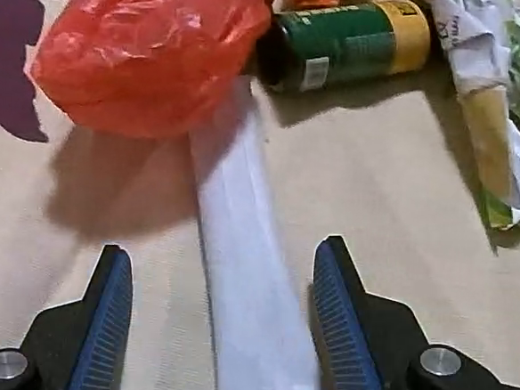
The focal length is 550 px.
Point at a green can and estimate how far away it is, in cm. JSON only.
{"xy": [374, 38], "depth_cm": 15.3}
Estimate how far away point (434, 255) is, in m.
0.133
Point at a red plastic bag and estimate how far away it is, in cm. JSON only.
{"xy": [147, 46], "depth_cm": 11.3}
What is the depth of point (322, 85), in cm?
15.6
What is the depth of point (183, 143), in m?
0.149
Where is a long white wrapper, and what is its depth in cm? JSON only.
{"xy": [265, 360], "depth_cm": 11.3}
